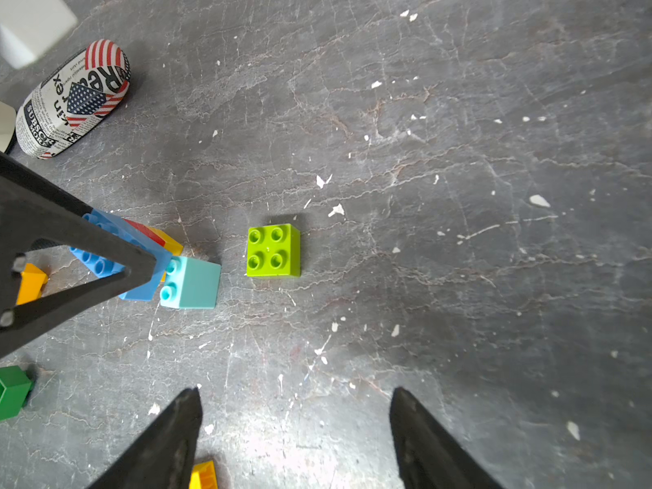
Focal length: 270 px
Please give distance of the printed pouch at [71, 100] from point [538, 273]. (in millimeters) Format: JSON

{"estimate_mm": 405}

Which one is closer up, the printed pouch at [71, 100] or point [377, 263]? Format: JSON

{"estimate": "point [377, 263]"}

Tell me how far it is between point [301, 415] and point [240, 212]. (in millimeters) Format: JSON

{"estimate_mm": 140}

If I'm looking through this camera, how far away is point [538, 273] in millimeters? Format: JSON

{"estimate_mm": 155}

